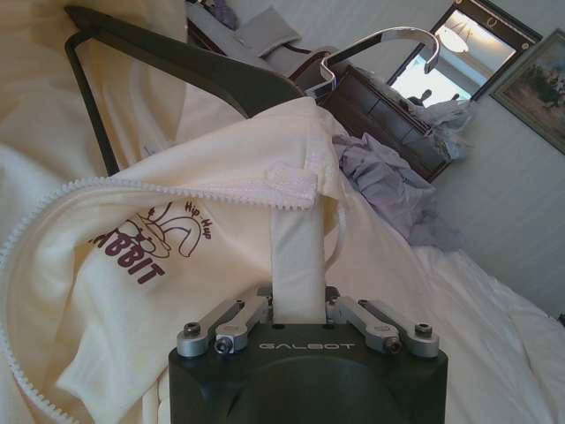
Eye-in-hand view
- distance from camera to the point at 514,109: 2.68 metres
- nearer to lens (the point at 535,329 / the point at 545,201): the point at 535,329
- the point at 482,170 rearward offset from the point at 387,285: 2.29 metres
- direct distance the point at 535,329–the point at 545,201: 2.26 metres
